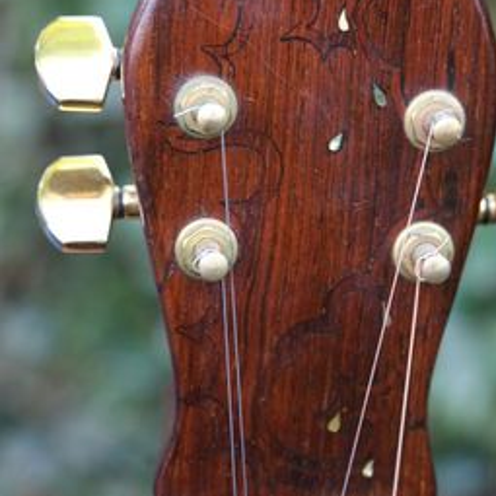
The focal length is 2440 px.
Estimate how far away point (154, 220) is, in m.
0.401
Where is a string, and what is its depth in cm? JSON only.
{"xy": [364, 403], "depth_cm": 41.5}
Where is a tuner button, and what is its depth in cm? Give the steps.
Location: (82, 203)
Opposite edges: (80, 156), (84, 251)
Size in the image = √((84 - 80)² + (251 - 156)²) = 95 px
True size ≈ 1.6 cm
Depth = focal length · true size / size in the image = 2440 · 1.6 / 95 = 41.1 cm
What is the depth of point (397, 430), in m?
0.417
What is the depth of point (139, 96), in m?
0.393
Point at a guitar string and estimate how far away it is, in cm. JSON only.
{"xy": [232, 407], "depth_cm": 41.3}
